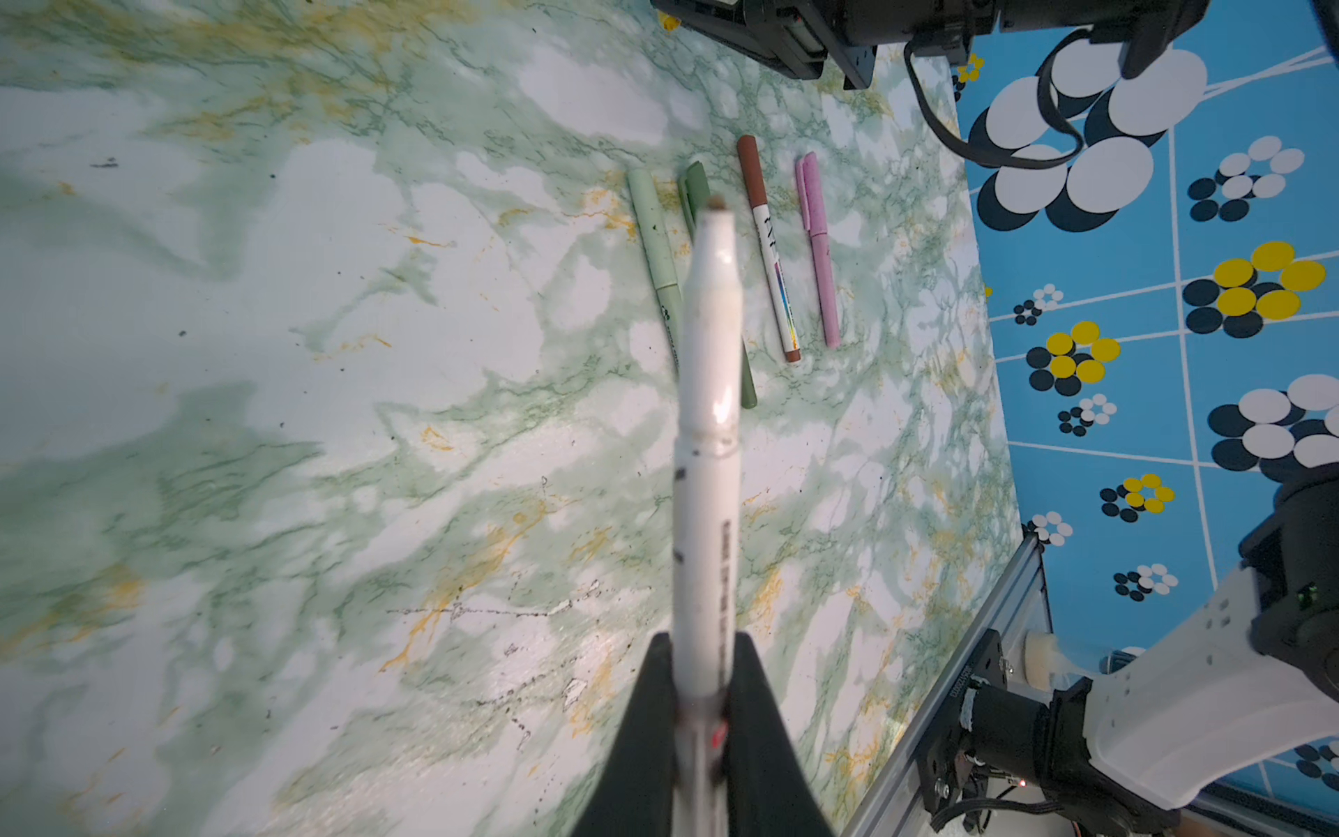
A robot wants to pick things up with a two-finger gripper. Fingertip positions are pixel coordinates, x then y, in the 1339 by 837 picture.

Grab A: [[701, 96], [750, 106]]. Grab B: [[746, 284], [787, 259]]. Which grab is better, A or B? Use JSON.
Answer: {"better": "B", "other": "misses"}

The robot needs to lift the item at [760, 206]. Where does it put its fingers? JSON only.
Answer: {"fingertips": [[741, 261], [784, 246]]}

